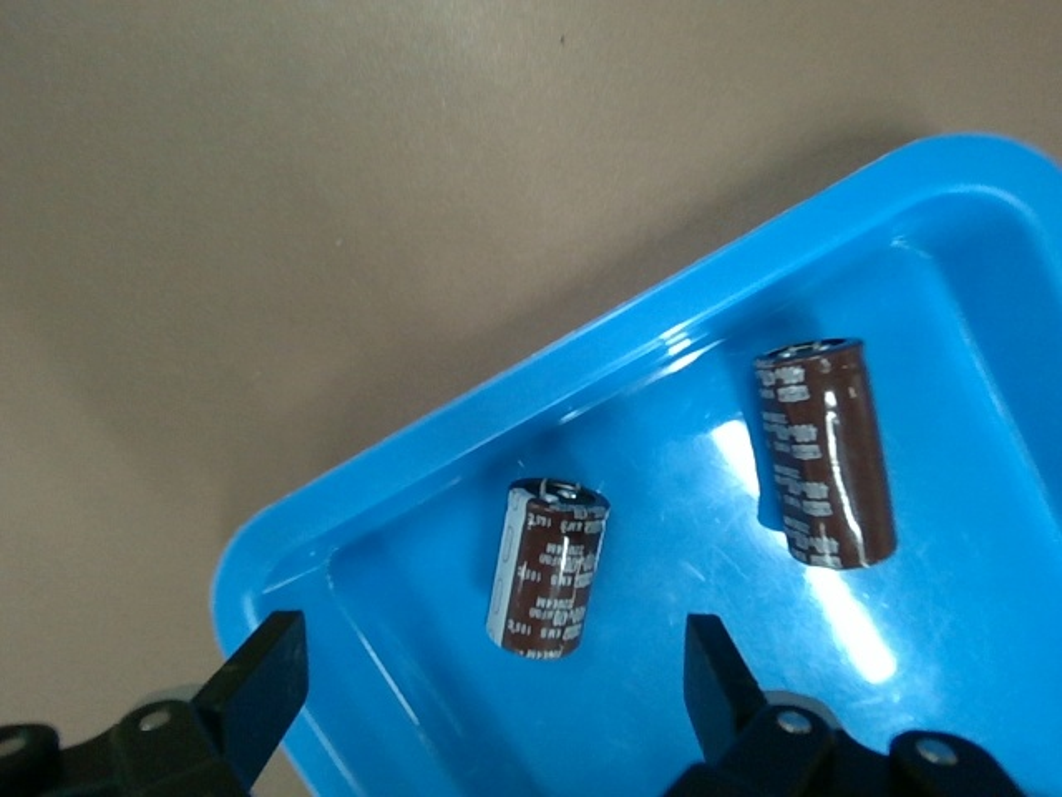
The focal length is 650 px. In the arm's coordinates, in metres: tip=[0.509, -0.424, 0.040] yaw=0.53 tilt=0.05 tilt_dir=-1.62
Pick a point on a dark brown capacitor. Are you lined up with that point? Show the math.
Dark brown capacitor: at (820, 422)
Going straight down, the gripper lands at: (502, 614)
Offset right in the picture ~ 0.087 m
Offset up in the picture ~ 0.055 m
Picture right, in the arm's axes = (cos(yaw), sin(yaw)) = (cos(0.53), sin(0.53)) = (0.863, 0.506)
Picture up, in the arm's axes = (-sin(yaw), cos(yaw)) = (-0.506, 0.863)
Move = offset right * picture right + offset up * picture up = 0.087 * (0.863, 0.506) + 0.055 * (-0.506, 0.863) = (0.047, 0.091) m
New position = tip + move = (0.509, -0.424) + (0.047, 0.091) = (0.556, -0.333) m
Length of the move = sqrt(0.047**2 + 0.091**2) = 0.102 m
Lined up (within 0.02 m)? 0.102 >= 0.02, so no
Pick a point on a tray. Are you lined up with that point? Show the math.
Tray: at (926, 258)
Going straight down, the gripper lands at: (502, 614)
Offset right in the picture ~ 0.125 m
Offset up in the picture ~ 0.099 m
Picture right, in the arm's axes = (cos(yaw), sin(yaw)) = (cos(0.53), sin(0.53)) = (0.863, 0.506)
Picture up, in the arm's axes = (-sin(yaw), cos(yaw)) = (-0.506, 0.863)
Move = offset right * picture right + offset up * picture up = 0.125 * (0.863, 0.506) + 0.099 * (-0.506, 0.863) = (0.058, 0.149) m
New position = tip + move = (0.509, -0.424) + (0.058, 0.149) = (0.567, -0.275) m
Length of the move = sqrt(0.058**2 + 0.149**2) = 0.160 m
Lined up (within 0.02 m)? 0.160 >= 0.02, so no
